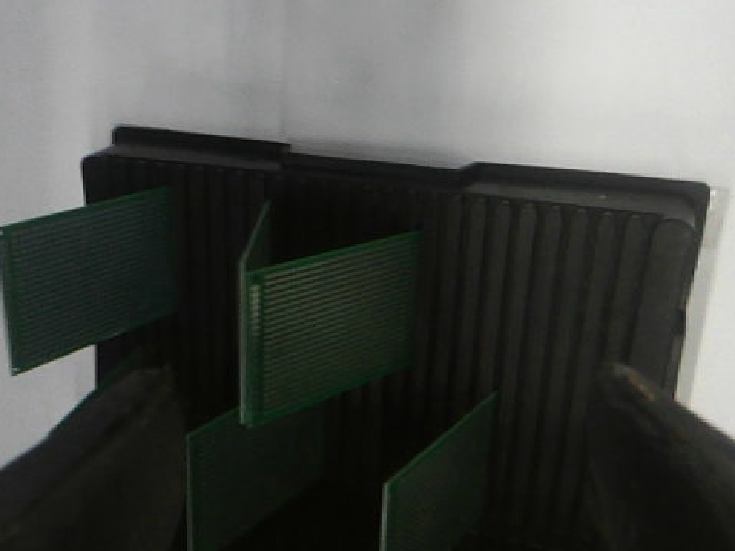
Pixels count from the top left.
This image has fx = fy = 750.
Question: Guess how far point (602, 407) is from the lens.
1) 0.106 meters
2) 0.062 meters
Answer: 1) 0.106 meters

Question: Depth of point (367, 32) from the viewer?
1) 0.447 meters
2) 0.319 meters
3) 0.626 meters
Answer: 2) 0.319 meters

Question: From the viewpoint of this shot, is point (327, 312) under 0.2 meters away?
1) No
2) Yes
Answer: 1) No

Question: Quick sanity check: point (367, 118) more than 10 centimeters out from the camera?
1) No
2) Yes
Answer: 2) Yes

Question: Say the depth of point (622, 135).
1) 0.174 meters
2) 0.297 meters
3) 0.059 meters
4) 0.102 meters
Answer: 2) 0.297 meters

